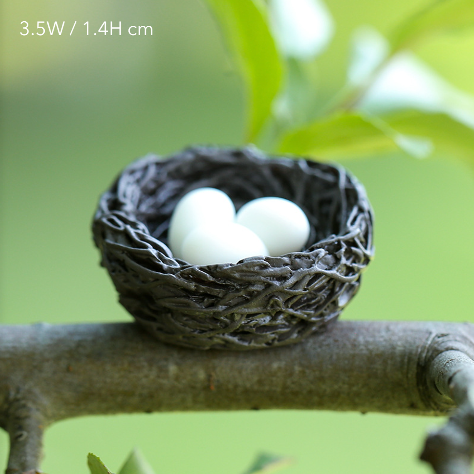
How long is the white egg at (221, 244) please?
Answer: 10 millimetres
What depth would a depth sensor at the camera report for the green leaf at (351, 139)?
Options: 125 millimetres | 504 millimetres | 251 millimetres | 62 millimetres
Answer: 125 millimetres
